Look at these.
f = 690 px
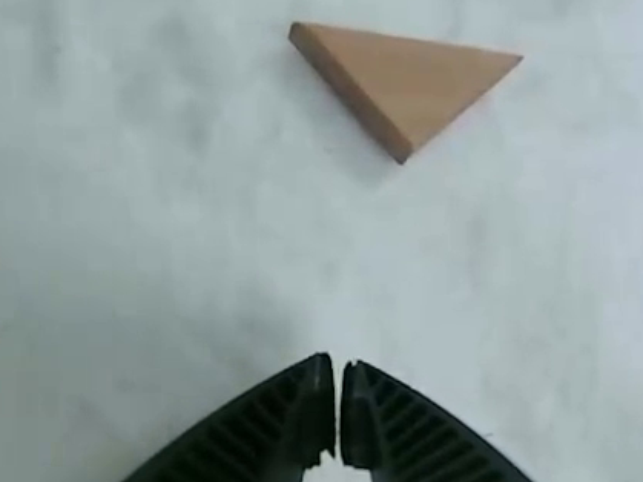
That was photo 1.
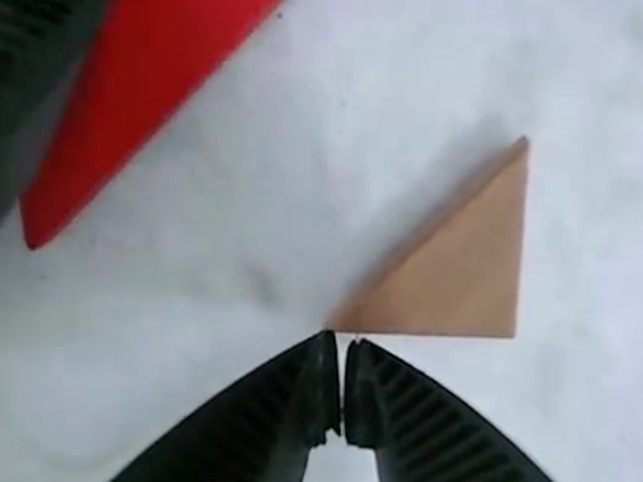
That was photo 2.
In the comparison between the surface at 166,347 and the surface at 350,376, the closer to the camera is the surface at 350,376.
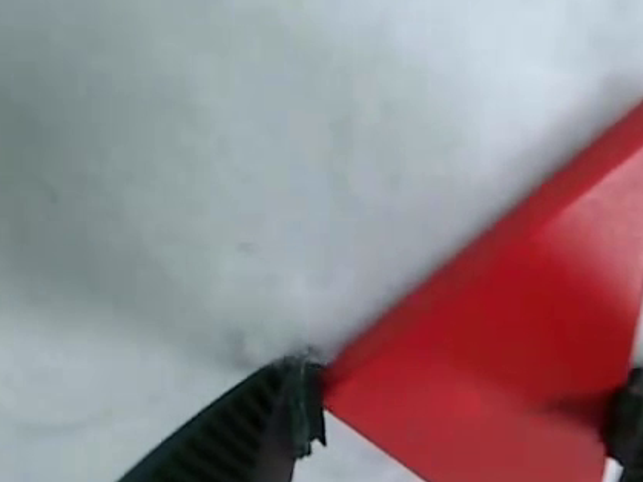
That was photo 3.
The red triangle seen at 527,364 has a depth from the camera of 12 cm.
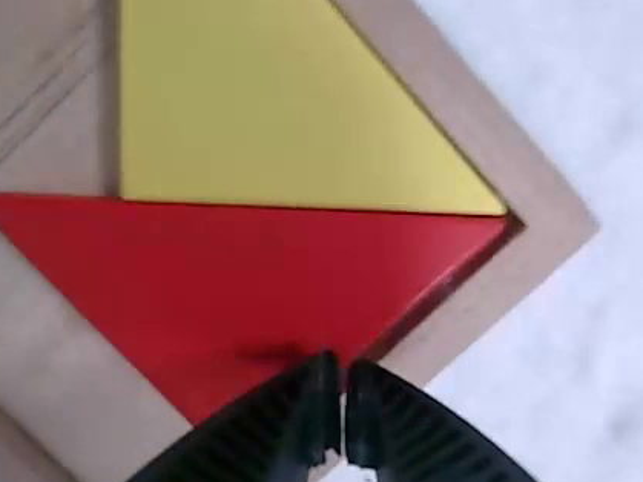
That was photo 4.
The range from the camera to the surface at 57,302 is 15 cm.
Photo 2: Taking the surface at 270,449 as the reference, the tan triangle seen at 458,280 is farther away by 3 cm.
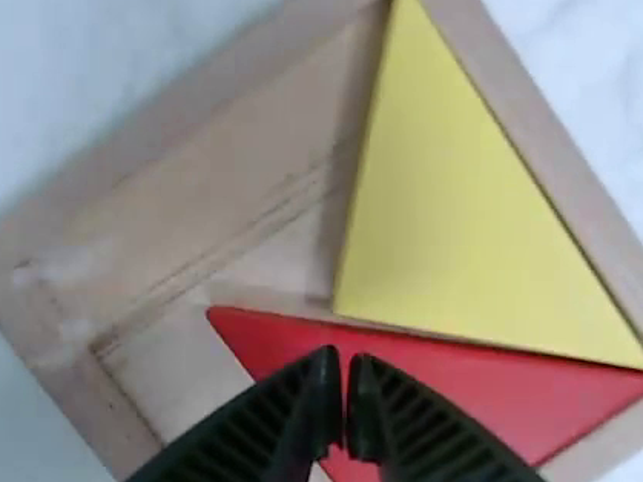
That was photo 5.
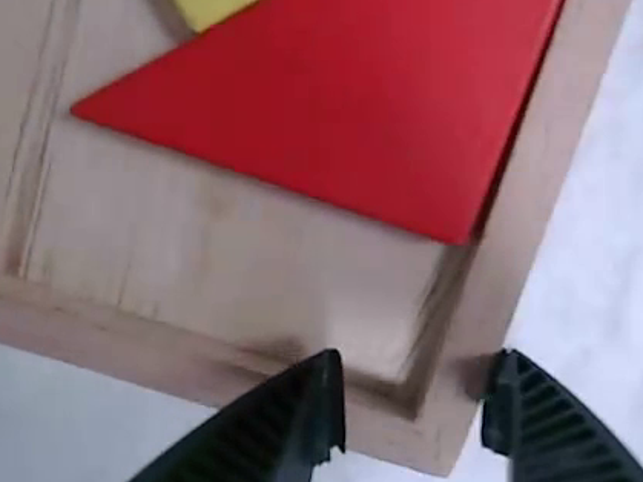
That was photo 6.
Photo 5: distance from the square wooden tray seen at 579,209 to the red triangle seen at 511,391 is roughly 5 cm
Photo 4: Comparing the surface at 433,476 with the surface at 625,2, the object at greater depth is the surface at 625,2.
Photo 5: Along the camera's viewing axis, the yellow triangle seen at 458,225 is 16 cm out.
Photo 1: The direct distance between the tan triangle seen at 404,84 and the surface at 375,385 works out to 7 cm.
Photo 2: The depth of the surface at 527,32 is 13 cm.
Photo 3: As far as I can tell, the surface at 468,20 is 10 cm from the camera.
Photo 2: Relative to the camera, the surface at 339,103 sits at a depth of 13 cm.
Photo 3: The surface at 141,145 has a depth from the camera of 11 cm.
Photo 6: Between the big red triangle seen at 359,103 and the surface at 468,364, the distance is 5 cm.
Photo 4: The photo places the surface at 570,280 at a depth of 15 cm.
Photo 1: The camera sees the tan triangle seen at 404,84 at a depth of 15 cm.
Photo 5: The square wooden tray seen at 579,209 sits 16 cm from the camera.
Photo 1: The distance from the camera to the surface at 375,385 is 12 cm.
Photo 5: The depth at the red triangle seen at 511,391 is 16 cm.
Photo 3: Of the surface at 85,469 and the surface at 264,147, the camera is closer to the surface at 264,147.
